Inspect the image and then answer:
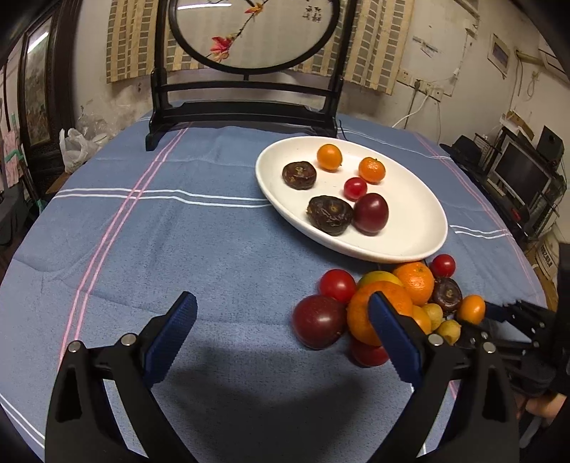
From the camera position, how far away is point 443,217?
9.03 inches

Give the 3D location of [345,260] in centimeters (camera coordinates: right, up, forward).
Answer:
(6.3, -2.5, 20.7)

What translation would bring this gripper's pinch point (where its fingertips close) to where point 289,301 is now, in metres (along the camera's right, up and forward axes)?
(0.007, -0.019, 0.041)

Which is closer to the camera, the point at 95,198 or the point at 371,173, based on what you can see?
the point at 95,198

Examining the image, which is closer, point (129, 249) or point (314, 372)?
point (314, 372)

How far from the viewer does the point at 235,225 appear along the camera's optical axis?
0.220 meters

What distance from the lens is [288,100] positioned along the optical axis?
96.0 cm

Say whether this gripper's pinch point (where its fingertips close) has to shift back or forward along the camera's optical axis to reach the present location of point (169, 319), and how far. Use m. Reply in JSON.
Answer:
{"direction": "back", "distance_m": 0.050}

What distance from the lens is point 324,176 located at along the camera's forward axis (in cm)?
29.8

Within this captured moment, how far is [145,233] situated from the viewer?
0.636 ft

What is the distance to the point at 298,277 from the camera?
0.187 m

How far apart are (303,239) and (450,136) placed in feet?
4.913

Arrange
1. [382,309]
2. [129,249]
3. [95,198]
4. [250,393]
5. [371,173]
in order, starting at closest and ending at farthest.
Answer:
[382,309], [250,393], [129,249], [95,198], [371,173]

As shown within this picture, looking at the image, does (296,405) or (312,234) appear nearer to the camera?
(296,405)

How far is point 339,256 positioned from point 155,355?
0.593ft

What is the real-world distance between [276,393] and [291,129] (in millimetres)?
460

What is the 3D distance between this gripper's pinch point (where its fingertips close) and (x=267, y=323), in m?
0.041

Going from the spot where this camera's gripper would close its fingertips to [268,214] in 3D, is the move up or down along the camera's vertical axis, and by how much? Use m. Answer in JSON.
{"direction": "up", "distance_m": 0.056}

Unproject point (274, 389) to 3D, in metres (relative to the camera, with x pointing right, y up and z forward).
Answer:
(-0.005, -0.104, 0.121)

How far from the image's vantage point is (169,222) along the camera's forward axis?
0.686 ft

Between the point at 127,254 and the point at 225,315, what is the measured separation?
0.378ft

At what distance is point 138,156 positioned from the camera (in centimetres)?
29.2

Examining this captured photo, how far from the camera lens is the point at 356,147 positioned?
13.49 inches

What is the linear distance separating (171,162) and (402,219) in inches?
13.37

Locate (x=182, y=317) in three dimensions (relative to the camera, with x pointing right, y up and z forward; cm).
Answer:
(-4.7, -4.0, 9.2)

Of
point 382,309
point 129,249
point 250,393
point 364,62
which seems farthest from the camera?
point 364,62

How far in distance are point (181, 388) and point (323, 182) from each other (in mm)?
279
